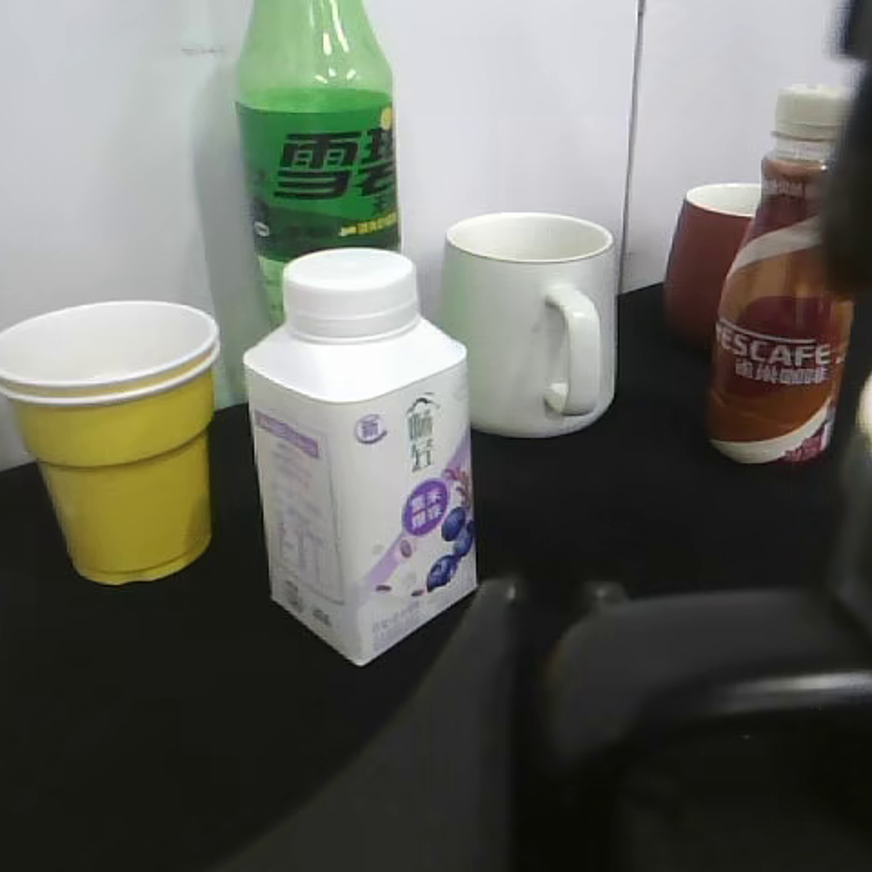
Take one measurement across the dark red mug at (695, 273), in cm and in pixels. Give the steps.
Real size ≈ 10.0 cm
Edge pixels: (676, 331), (727, 183)
Apparent size = √((727 - 676)² + (331 - 183)²) = 157 px
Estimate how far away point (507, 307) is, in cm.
39.9
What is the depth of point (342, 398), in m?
0.252
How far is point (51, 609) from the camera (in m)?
0.301
